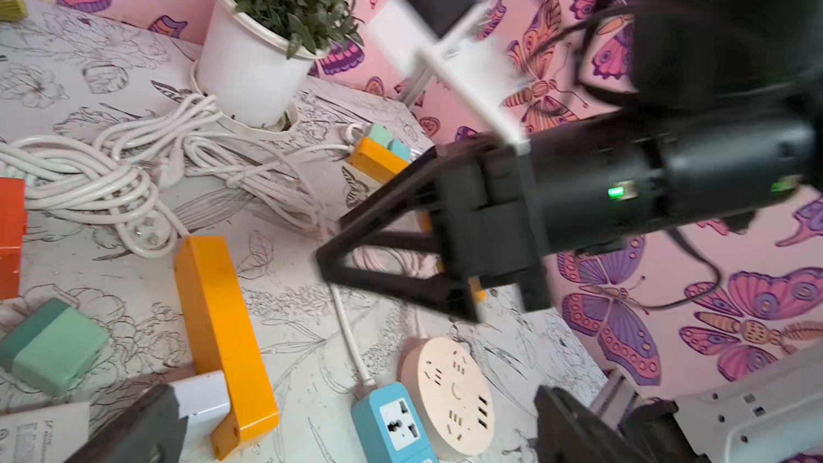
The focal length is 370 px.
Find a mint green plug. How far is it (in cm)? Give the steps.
Pixel: (49, 350)
Edges: (20, 325), (86, 371)
Apparent size = √((86 − 20)² + (371 − 325)²) = 80 px
Physical size ≈ 4.8 cm
Depth = focal length × physical size / apparent size = 370 × 4.8 / 80 = 22.2 cm
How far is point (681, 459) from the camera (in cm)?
35.8
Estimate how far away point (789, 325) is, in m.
0.532
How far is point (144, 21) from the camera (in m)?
0.575
